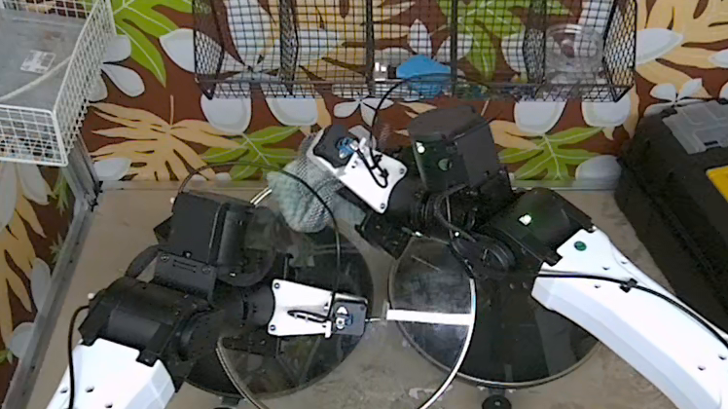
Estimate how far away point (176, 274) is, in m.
0.570
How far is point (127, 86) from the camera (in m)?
1.121
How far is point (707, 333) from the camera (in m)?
0.521
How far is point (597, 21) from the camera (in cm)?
98.7
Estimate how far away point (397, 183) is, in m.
0.689
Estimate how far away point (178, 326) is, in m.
0.509
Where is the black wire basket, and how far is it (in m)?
(347, 18), 1.012 m
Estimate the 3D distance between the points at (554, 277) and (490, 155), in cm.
11.6
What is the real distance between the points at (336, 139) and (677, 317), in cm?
32.4
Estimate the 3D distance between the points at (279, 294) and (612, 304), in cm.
30.5
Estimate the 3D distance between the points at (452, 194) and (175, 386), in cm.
27.1
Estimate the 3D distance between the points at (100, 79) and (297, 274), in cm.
62.1
